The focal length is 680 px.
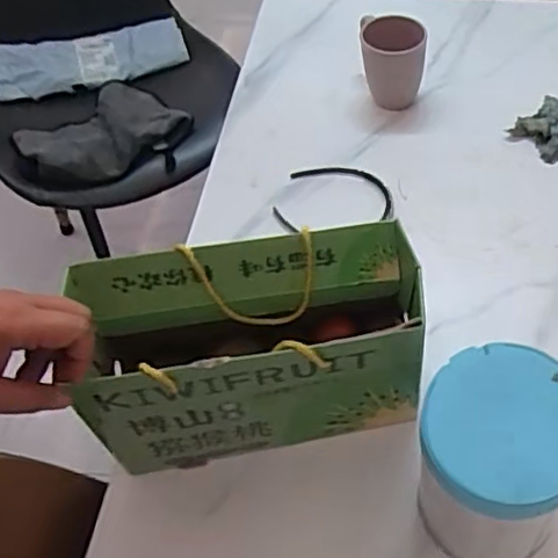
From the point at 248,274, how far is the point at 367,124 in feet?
1.34

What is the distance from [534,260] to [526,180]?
13.7 centimetres

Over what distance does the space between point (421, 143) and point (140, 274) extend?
452 mm

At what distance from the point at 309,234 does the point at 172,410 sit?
7.29 inches

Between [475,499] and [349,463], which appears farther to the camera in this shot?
[349,463]

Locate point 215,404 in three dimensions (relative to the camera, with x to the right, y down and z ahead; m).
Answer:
(-0.049, 0.105, 0.607)

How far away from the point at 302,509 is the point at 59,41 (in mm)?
1103

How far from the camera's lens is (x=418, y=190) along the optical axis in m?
0.86

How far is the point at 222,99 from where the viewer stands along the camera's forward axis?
4.693 ft

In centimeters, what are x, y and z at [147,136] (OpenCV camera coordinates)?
(-24.4, -28.1, 138.9)

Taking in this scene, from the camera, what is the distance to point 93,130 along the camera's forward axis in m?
1.42

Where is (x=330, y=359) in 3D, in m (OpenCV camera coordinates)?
(0.044, 0.064, 0.555)

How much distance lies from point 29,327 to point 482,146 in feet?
2.02

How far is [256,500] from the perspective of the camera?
0.70 metres

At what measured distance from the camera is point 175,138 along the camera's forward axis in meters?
1.40

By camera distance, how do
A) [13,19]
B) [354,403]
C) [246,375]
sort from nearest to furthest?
1. [246,375]
2. [354,403]
3. [13,19]

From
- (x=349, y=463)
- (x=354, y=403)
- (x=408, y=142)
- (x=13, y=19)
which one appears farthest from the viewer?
(x=13, y=19)

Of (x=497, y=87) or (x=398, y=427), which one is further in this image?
(x=497, y=87)

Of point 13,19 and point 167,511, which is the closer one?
point 167,511

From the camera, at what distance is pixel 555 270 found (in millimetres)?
752

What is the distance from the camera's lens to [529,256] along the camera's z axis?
0.77 m

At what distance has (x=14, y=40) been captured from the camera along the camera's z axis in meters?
1.41

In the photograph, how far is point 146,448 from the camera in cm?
64.9
